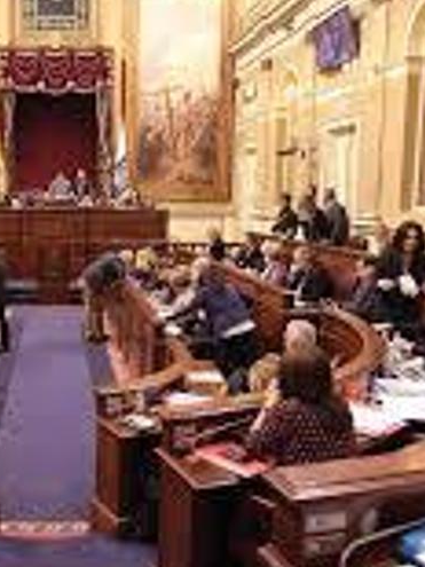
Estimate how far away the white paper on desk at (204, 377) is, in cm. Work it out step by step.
Opposite edges: (185, 377), (223, 377)
Actual span ≈ 21.1 cm
Apparent span = 223 − 185 = 38 px
Focal length ≈ 890 px
Depth = focal length × actual span / apparent span = 890 × 21.1 / 38 = 494.2 cm
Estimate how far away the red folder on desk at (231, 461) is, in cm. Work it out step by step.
Opposite edges: (202, 446), (262, 473)
Actual span ≈ 26.3 cm
Apparent span = √((262 − 202)² + (473 − 446)²) = 66 px
Depth = focal length × actual span / apparent span = 890 × 26.3 / 66 = 354.7 cm
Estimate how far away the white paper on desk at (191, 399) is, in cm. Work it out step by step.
Opposite edges: (163, 399), (212, 397)
Actual span ≈ 25.7 cm
Apparent span = √((212 − 163)² + (399 − 397)²) = 49 px
Depth = focal length × actual span / apparent span = 890 × 25.7 / 49 = 466.8 cm
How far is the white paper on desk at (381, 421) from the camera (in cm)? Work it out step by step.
Opposite edges: (352, 418), (405, 424)
Actual span ≈ 23.4 cm
Apparent span = √((405 − 352)² + (424 − 418)²) = 53 px
Depth = focal length × actual span / apparent span = 890 × 23.4 / 53 = 392.9 cm
